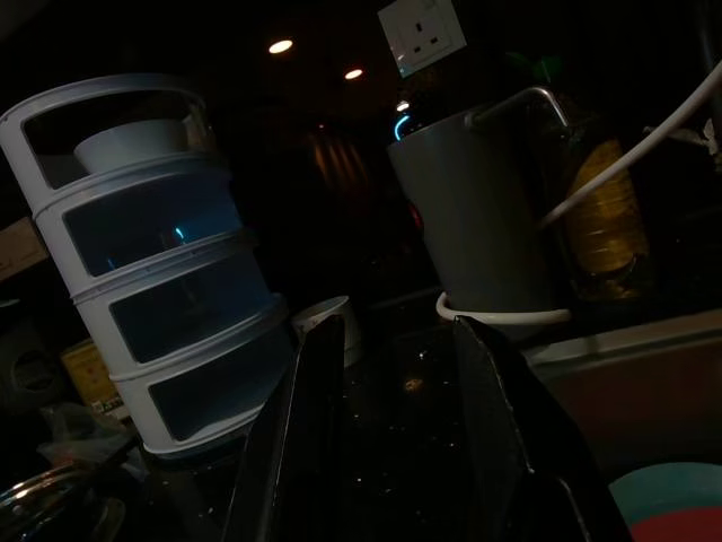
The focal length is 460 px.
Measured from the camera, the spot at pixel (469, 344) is 9.5 centimeters away.
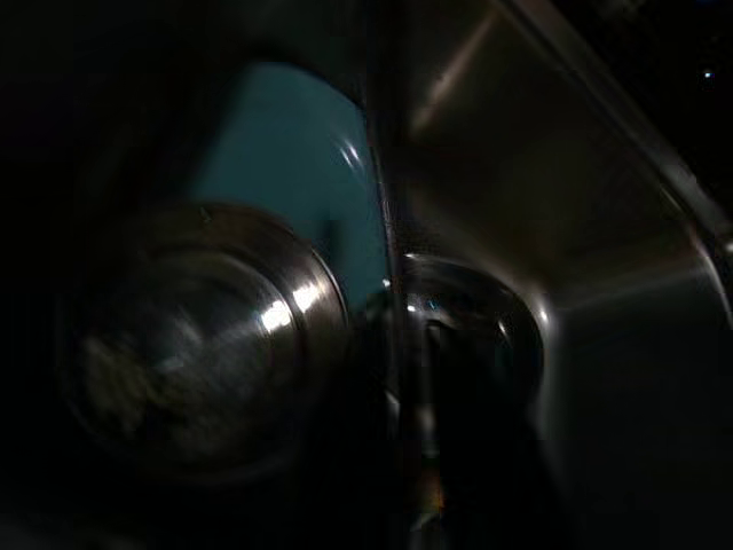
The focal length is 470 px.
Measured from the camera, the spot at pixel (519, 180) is 40.1 centimeters away.
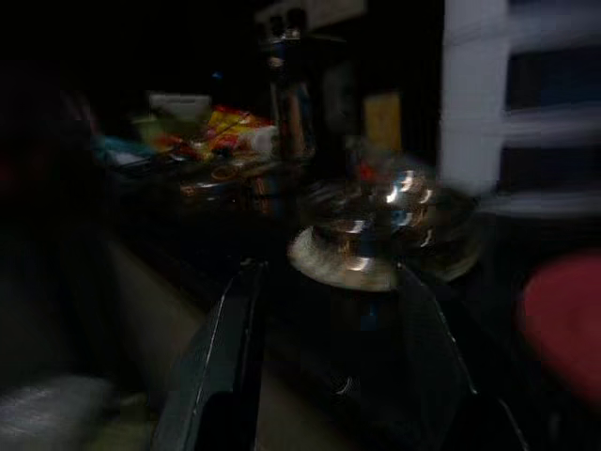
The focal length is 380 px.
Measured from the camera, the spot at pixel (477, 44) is 44.8 centimeters away.
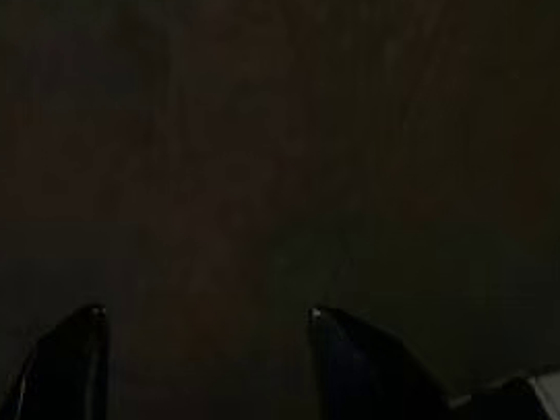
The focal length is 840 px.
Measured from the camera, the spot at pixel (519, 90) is 57.9 centimeters away.
